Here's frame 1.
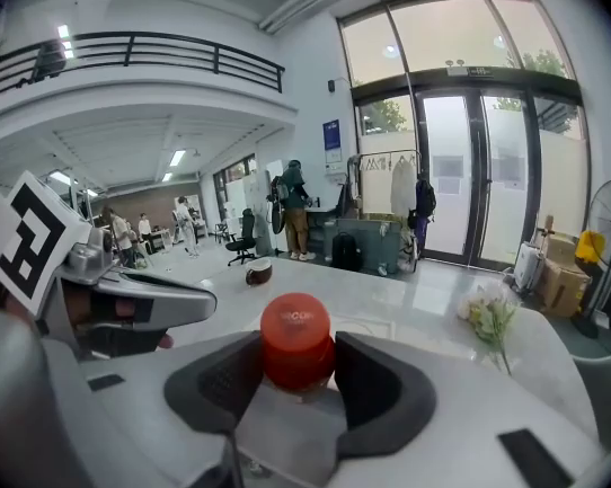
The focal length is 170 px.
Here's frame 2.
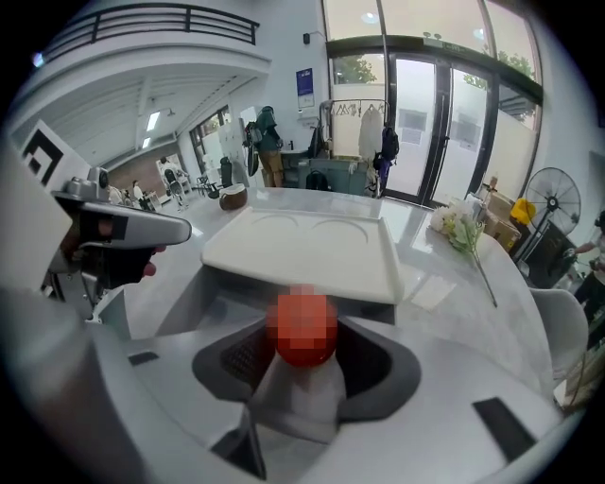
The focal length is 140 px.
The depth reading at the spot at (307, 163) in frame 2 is 1.97 metres.
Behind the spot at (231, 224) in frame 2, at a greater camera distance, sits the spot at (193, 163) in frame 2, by 3.95 metres.
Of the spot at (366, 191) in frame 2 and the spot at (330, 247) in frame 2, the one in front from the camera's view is the spot at (330, 247) in frame 2.
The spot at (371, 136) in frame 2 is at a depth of 1.59 metres.
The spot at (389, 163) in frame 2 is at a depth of 1.73 metres.
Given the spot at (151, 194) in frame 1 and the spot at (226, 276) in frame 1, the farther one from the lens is the spot at (151, 194) in frame 1.
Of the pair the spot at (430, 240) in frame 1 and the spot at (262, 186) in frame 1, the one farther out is the spot at (262, 186) in frame 1.
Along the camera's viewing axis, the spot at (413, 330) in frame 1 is 0.33 metres out.
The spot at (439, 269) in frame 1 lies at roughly 1.99 metres from the camera.
